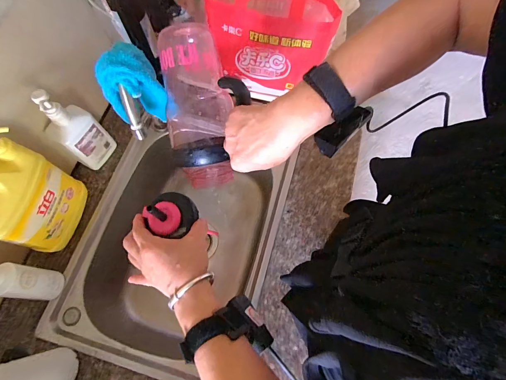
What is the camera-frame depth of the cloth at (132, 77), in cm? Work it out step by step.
Edge pixels: (119, 41), (164, 122)
Physical span parallel to the image plane ≈ 14.1 cm
Span in the image = √((164 − 119)² + (122 − 41)²) = 93 px
Focal length ≈ 290 px
Depth = focal length × physical span ÷ span in the image = 290 × 14.1 ÷ 93 = 44.0 cm
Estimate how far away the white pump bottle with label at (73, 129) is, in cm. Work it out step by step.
Edge pixels: (31, 94), (109, 157)
Physical span parallel to the image plane ≈ 19.2 cm
Span in the image = √((109 − 31)² + (157 − 94)²) = 100 px
Depth = focal length × physical span ÷ span in the image = 290 × 19.2 ÷ 100 = 55.7 cm
